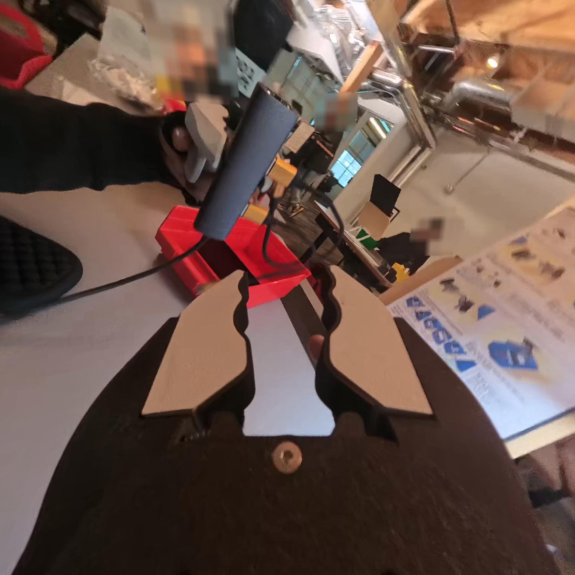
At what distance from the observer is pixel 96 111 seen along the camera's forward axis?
25.3 cm

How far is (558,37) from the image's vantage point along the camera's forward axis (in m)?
2.239

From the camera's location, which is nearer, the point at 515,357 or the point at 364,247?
the point at 515,357

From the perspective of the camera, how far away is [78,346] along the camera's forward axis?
285 millimetres

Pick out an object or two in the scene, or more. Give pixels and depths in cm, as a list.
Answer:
- red bin (224, 264): 52.4 cm
- white table (93, 311): 32.4 cm

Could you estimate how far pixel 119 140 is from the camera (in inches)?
10.19

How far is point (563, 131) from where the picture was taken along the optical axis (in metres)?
2.360

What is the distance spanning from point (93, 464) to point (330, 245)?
4.891 m

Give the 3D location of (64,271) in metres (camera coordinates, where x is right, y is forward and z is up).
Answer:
(-0.293, 0.317, 0.021)

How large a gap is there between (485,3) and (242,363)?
4772 millimetres

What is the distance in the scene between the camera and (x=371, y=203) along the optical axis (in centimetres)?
217.5

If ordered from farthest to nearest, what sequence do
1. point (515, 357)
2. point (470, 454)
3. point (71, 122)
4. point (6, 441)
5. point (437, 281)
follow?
point (437, 281), point (515, 357), point (71, 122), point (6, 441), point (470, 454)

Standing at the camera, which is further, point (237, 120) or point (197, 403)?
point (237, 120)

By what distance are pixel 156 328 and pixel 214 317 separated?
1.064ft

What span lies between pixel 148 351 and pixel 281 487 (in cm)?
5.7

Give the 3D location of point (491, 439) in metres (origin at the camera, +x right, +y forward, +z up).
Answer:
(0.047, 0.056, -0.035)

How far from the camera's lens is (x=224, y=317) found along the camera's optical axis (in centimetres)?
9.2

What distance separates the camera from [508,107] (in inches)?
106.82
